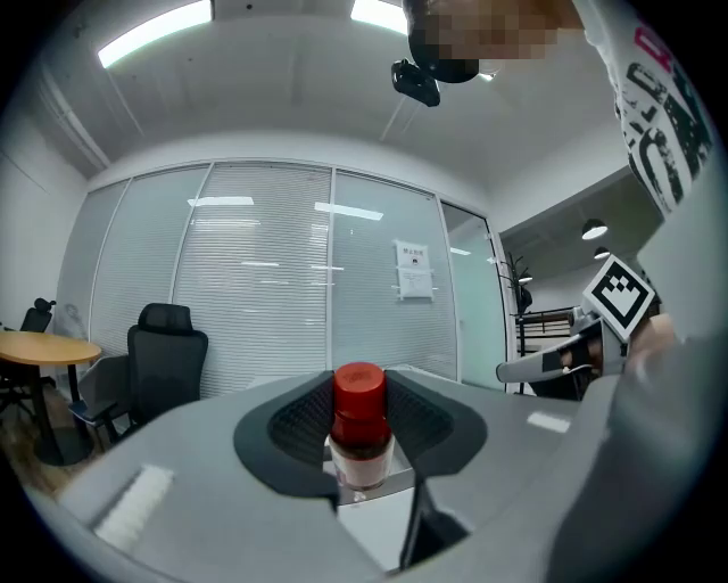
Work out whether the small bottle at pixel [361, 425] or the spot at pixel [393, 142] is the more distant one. The spot at pixel [393, 142].
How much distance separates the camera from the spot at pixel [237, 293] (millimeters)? ~932 millimeters.
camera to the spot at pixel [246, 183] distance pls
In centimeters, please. ~107.0 centimeters.
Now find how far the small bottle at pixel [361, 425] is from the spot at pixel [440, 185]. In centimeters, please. ~232.6 centimeters.
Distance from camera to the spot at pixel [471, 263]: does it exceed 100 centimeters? Yep.
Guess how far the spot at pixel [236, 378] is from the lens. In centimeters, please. ~83.2 centimeters.
